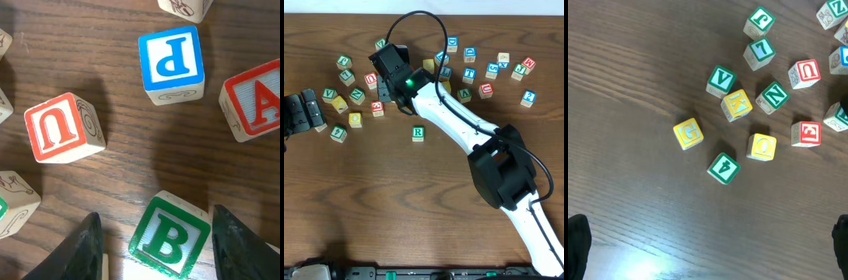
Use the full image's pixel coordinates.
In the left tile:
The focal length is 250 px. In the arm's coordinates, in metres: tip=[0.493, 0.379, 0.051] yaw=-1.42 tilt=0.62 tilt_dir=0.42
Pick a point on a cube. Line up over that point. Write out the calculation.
Cube: pixel (264, 99)
Going straight down, the gripper lands at: (158, 222)
Error right in the image: about 0.049 m
Error up in the image: about 0.055 m
Image right, in the arm's axes = (cos(yaw), sin(yaw)) = (cos(-1.42), sin(-1.42)) = (0.150, -0.989)
Image up, in the arm's axes = (-sin(yaw), cos(yaw)) = (0.989, 0.150)
Move = error right * image right + error up * image up = 0.049 * (0.150, -0.989) + 0.055 * (0.989, 0.150) = (0.062, -0.040) m
Target = tip + move = (0.493, 0.379) + (0.062, -0.040) = (0.555, 0.339) m
Length of the move = sqrt(0.062^2 + (-0.040)^2) = 0.074 m
Lined up before moving (within 0.02 m)? 0.074 >= 0.02, so no
